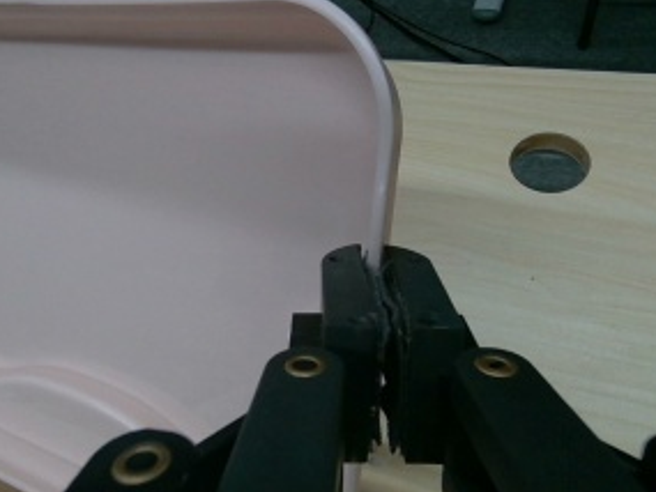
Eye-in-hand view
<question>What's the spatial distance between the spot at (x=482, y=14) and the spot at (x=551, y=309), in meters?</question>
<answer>1.220 m.</answer>
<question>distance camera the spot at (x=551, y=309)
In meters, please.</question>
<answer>0.282 m.</answer>
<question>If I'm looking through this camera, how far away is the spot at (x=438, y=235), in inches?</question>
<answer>12.7 in.</answer>
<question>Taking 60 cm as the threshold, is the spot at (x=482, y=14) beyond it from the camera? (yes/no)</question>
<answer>Yes.</answer>
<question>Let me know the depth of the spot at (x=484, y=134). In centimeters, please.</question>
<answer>35.0 cm.</answer>
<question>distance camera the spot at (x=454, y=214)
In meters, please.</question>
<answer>0.326 m.</answer>
